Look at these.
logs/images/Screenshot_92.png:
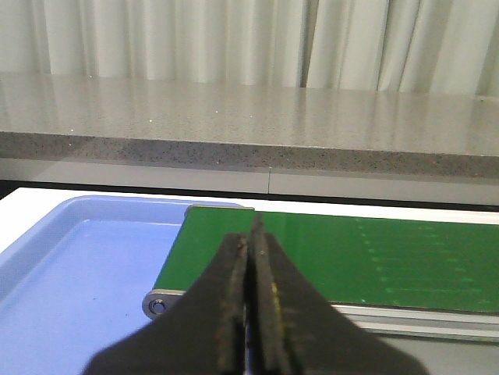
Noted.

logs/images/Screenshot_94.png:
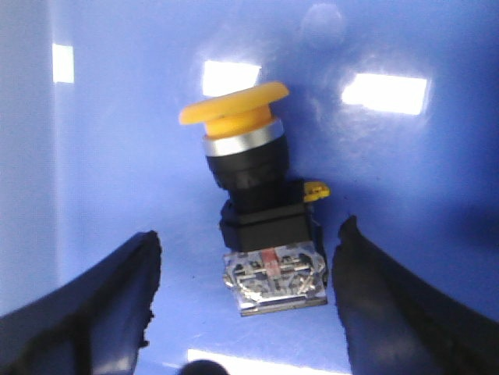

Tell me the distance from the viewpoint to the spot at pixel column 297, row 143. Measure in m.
0.156
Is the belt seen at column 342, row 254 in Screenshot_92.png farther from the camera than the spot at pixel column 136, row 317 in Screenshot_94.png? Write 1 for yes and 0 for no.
1
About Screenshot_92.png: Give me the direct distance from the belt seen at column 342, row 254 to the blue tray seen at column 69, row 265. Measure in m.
0.305
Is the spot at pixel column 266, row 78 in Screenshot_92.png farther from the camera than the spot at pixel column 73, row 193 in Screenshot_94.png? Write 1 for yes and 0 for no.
1
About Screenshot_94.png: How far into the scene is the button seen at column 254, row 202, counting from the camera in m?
0.134
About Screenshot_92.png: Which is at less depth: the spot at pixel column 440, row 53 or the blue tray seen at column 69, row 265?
blue tray seen at column 69, row 265
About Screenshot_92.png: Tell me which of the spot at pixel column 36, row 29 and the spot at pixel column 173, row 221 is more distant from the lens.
spot at pixel column 36, row 29
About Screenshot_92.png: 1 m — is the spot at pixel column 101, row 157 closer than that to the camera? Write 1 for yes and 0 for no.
1
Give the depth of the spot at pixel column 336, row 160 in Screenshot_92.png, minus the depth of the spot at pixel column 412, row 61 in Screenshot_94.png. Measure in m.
0.462
